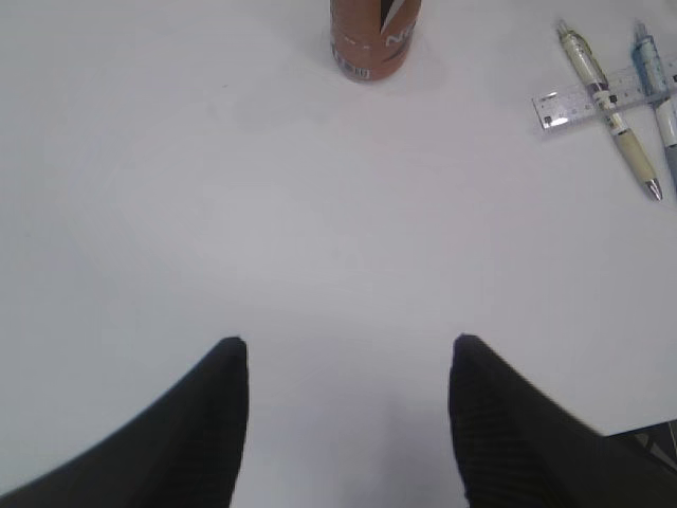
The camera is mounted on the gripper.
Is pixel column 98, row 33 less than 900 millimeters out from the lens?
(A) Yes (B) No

(A)

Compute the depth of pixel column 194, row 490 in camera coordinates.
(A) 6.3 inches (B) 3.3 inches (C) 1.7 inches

(B)

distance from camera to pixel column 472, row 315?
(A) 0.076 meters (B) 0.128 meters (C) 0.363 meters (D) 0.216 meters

(C)

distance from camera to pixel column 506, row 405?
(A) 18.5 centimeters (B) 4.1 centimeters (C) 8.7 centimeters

(C)

